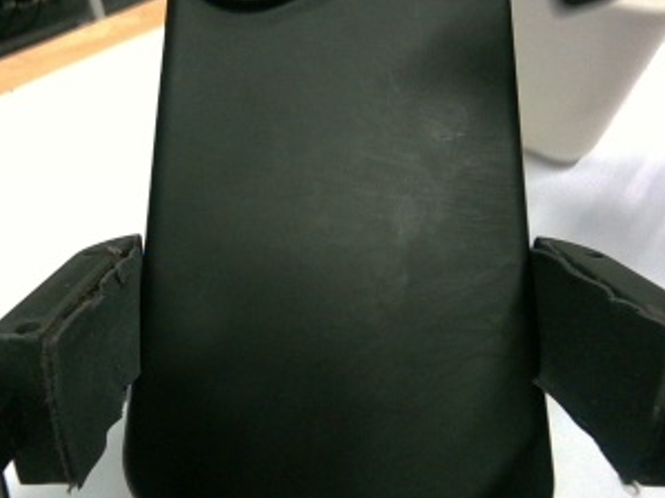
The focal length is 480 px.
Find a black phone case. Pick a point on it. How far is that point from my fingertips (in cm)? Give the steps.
Where the fingertips would meet: at (330, 281), depth ≈ 11.4 cm
Black phone case: at (336, 396), depth ≈ 8.2 cm
Forward = object depth - fingertip depth = 8.2 - 11.4 = -3.2 cm
Right of the fingertips ≈ -0.1 cm
Down from the fingertips ≈ 1.8 cm
Distance = sqrt(forward^2 + right^2 + down^2) = sqrt((-3.2)^2 + (-0.1)^2 + 1.8^2) = 3.7 cm
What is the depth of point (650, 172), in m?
0.285
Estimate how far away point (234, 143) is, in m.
0.089
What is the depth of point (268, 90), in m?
0.090
